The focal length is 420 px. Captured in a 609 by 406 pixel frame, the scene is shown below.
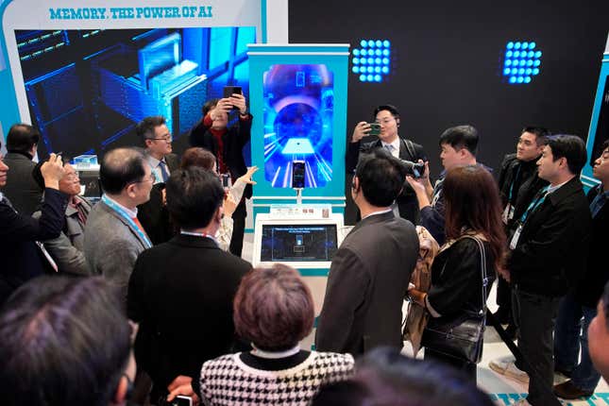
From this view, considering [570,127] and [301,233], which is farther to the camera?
[570,127]

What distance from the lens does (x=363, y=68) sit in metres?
4.73

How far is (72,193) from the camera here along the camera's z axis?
2334 mm

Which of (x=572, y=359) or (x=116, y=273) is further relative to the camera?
(x=572, y=359)

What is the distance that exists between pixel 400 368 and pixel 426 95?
4.61 meters

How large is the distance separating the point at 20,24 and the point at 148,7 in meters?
1.58

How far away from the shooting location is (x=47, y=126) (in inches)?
206

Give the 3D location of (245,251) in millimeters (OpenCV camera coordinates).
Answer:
(-725, 602, 5156)

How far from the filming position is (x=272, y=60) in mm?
3277

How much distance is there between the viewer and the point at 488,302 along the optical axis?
4082mm

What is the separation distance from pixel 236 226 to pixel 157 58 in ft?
7.74

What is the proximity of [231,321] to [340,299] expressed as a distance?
1.57 feet

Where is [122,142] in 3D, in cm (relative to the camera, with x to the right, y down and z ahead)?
(-231, -77, 529)

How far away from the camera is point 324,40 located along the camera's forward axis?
183 inches

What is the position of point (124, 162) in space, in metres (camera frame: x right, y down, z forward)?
(-0.85, -0.19, 1.96)

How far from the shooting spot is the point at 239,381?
3.86 ft

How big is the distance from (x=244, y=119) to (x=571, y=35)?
3830 millimetres

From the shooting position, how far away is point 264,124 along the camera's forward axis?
11.3ft

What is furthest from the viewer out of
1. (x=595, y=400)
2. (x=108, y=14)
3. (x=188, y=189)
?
(x=108, y=14)

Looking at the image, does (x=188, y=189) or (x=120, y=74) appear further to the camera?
(x=120, y=74)

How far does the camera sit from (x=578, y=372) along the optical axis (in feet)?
8.97

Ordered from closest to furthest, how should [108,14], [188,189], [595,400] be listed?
[188,189] < [595,400] < [108,14]

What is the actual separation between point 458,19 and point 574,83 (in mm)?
1567
